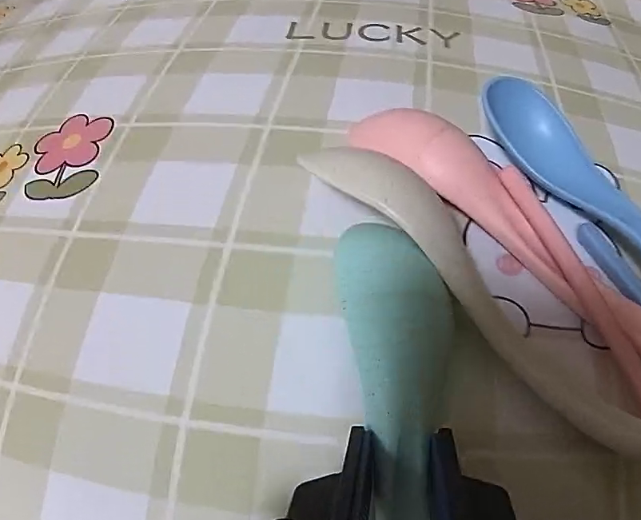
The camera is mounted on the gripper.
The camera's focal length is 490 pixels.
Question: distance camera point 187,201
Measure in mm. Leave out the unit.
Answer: 179

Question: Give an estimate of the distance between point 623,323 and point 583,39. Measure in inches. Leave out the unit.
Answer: 8.3

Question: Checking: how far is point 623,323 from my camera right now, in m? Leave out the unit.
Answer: 0.135

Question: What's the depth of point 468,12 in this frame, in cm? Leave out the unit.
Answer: 26.3

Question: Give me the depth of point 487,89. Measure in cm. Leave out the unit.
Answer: 18.2

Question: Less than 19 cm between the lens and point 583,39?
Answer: No

